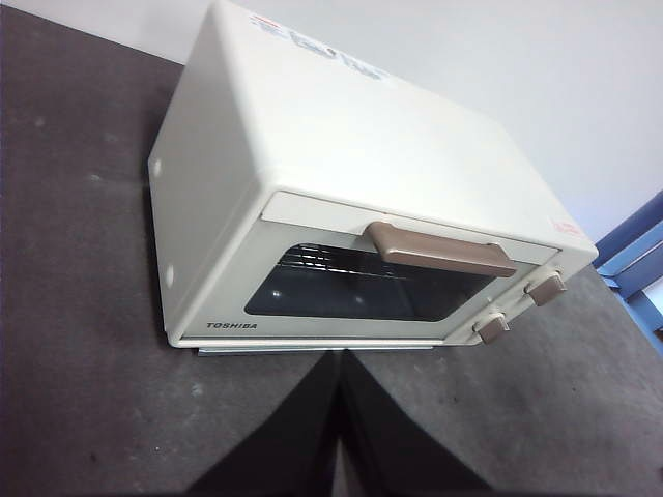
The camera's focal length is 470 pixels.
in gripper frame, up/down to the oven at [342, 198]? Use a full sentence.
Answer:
Aligning the fingers with the oven at [342, 198], as seen in the wrist camera, takes a vertical move of 0.3 centimetres up.
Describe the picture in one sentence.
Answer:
A white Toshiba toaster oven with a brownish handle and two knobs sits closed on a dark surface.
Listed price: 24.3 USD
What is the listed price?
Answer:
24.3 USD
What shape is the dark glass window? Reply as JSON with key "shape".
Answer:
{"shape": "rectangle"}
